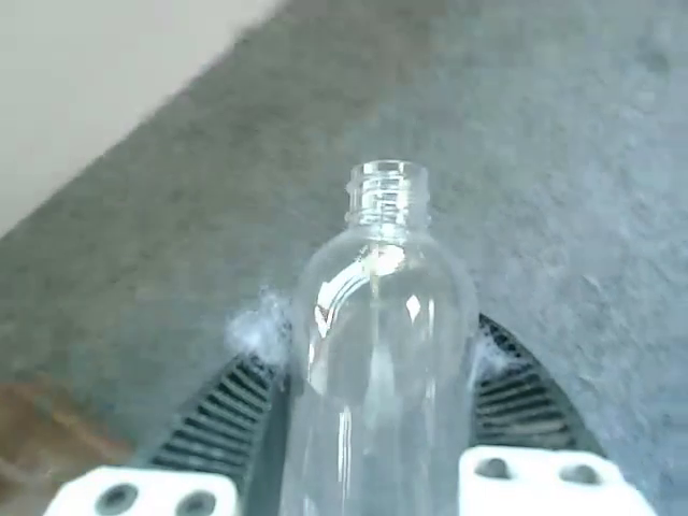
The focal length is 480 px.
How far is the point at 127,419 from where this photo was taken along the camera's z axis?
29.9 centimetres

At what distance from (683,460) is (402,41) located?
288 mm

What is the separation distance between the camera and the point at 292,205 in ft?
1.02

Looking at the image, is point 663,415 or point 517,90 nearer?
point 663,415

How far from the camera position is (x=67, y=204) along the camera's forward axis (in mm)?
347

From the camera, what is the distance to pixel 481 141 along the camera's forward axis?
0.30m

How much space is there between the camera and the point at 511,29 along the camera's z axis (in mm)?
310

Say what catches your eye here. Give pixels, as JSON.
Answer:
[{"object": "clear bottle", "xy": [382, 312]}]

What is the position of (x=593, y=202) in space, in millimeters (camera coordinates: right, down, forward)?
(141, -32, 275)

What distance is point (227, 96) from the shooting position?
0.34 metres

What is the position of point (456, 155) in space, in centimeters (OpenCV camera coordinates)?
(6.9, -6.3, 29.8)

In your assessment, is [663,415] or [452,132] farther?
[452,132]

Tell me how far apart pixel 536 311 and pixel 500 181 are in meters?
0.08

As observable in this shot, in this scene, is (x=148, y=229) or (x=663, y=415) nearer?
(x=663, y=415)

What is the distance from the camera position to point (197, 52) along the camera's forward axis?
34.1cm

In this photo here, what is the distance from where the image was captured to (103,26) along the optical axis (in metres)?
0.29

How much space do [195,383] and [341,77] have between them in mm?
218

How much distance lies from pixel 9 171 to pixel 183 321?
5.93 inches
